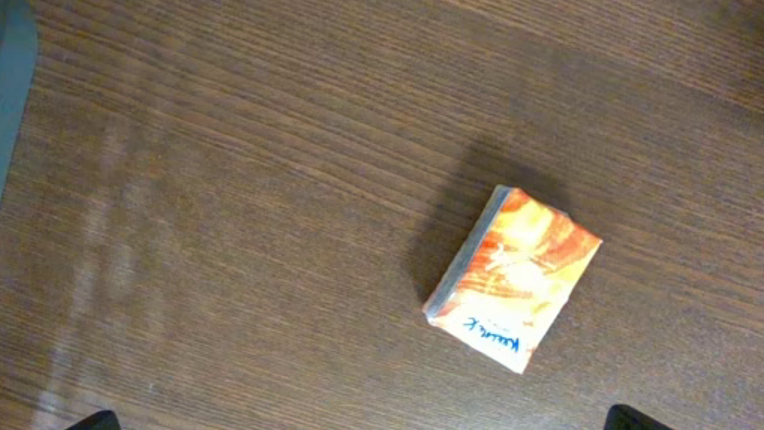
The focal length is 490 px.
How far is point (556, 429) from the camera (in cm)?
26.1
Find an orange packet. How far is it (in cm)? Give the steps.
Pixel: (520, 262)
Edge pixels: (470, 345), (552, 209)
Span in the image = √((552 - 470)² + (345 - 209)²) = 159 px
Real span ≈ 7.2 cm
Depth = focal length × real span / span in the image = 490 × 7.2 / 159 = 22.2 cm
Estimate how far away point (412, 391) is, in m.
0.259
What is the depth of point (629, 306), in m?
0.254
